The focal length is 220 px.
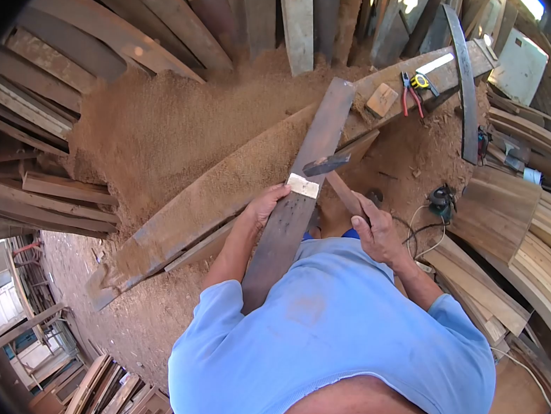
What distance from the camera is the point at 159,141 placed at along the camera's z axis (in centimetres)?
86.9

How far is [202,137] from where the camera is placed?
3.058ft

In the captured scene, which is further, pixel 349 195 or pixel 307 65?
pixel 307 65

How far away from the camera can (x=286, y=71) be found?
961 mm

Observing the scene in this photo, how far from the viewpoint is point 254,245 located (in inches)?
19.54

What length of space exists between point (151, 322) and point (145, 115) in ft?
6.28

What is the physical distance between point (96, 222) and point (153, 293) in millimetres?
821

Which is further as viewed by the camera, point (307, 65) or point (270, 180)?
point (307, 65)

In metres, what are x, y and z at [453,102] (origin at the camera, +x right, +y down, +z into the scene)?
(1.317, -0.809, 1.063)

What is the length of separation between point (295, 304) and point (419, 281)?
0.26 metres

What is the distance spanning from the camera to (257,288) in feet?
1.48

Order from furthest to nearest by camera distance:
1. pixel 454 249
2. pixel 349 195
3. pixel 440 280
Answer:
pixel 440 280 → pixel 454 249 → pixel 349 195

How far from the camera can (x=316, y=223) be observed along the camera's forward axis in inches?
51.03

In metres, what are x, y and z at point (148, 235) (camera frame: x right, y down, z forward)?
(-0.525, 0.114, 0.780)

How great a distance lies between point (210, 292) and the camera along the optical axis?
0.39 meters

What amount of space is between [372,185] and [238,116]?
889 millimetres

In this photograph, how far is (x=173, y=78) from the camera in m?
0.81

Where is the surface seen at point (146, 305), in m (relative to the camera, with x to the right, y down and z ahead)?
(-1.273, 0.941, 1.688)

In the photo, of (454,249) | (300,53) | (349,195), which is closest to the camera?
(349,195)

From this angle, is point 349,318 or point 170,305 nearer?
point 349,318

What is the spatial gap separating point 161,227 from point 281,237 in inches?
21.66

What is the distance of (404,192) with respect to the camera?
3.985 ft

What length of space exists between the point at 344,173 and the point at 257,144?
734mm
